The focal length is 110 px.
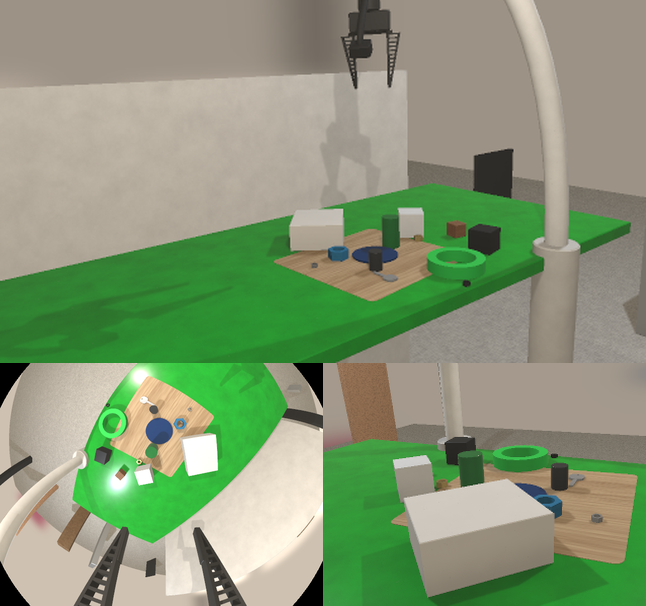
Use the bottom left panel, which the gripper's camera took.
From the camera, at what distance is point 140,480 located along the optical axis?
406mm

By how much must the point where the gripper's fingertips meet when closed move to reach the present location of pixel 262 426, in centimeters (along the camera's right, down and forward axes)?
(47.5, -31.7, 21.1)

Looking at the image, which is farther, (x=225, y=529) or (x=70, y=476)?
(x=70, y=476)

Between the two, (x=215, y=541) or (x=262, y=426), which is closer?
(x=262, y=426)

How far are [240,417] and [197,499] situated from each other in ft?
1.409

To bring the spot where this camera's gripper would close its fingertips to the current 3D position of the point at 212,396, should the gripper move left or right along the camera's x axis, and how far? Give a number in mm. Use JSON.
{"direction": "right", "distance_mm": 186}

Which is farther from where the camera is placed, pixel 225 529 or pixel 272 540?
pixel 225 529

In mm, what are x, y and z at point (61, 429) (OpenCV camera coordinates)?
(-1527, -831, 1063)

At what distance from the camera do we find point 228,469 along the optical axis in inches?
17.19

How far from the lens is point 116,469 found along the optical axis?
446 mm

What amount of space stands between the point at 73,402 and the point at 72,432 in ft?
1.523

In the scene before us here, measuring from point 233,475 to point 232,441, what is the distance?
0.521 ft

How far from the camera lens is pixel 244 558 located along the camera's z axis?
0.303 meters

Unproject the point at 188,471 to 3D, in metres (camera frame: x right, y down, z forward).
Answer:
(0.097, -0.046, 0.384)

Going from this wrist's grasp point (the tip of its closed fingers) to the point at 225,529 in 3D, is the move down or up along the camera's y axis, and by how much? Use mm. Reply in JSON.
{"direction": "down", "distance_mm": 186}

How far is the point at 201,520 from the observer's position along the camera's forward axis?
2.206ft

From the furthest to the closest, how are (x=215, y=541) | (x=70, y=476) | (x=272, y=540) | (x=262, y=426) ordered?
(x=70, y=476), (x=215, y=541), (x=262, y=426), (x=272, y=540)

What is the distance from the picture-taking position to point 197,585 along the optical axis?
38.1 cm

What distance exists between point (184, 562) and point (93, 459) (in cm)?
74.7

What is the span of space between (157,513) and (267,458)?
719 mm

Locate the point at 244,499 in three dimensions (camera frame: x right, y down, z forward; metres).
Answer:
(0.441, 0.079, 0.472)

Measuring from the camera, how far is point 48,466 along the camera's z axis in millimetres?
1350

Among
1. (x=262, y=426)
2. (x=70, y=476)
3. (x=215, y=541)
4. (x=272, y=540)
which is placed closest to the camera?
(x=272, y=540)

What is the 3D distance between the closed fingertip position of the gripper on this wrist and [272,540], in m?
0.490

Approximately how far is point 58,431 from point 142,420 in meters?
1.823

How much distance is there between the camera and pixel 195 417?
0.336 metres

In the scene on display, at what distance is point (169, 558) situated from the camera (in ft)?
2.215
